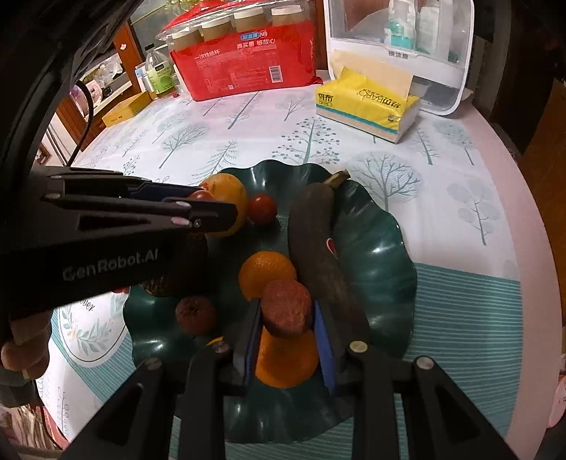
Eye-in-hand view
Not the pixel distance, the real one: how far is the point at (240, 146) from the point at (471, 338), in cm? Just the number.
34.8
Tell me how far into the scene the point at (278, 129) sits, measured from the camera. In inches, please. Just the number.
12.1
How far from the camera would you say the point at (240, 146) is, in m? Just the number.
0.297
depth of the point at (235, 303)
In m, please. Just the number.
0.168
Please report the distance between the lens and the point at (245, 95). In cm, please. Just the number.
41.2
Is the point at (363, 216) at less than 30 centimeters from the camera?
Yes.
